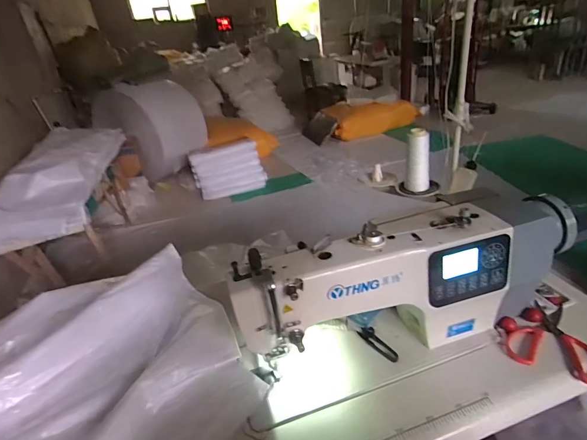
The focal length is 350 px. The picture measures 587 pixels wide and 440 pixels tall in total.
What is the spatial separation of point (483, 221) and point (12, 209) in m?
2.348

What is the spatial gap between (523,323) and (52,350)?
91.5 cm

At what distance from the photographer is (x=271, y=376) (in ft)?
2.105

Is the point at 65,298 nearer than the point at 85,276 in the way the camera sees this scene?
Yes

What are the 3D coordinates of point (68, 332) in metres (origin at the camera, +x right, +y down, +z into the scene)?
(-0.442, 0.221, 0.715)

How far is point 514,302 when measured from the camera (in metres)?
0.792

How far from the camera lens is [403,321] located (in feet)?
2.292

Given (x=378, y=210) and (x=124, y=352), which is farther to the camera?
(x=378, y=210)

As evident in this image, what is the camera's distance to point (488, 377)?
1.908 feet

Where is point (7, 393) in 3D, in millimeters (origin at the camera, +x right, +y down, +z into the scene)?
(-498, 305, 641)

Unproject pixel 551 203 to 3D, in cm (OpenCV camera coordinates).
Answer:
(47.6, -3.1, 62.7)

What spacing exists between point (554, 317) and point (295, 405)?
521 mm

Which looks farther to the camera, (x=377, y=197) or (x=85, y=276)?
(x=85, y=276)

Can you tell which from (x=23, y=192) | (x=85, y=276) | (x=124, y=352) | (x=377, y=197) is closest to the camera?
(x=124, y=352)

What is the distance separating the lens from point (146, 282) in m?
0.776

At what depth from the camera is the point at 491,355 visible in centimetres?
61.3

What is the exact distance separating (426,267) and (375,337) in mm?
201

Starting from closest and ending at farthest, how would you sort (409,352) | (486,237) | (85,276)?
(486,237) < (409,352) < (85,276)

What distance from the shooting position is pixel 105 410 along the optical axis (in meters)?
0.625

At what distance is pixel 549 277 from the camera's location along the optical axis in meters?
0.712

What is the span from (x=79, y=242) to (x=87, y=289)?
187.2 centimetres

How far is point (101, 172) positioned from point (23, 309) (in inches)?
78.34

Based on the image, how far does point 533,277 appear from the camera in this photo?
0.737 metres
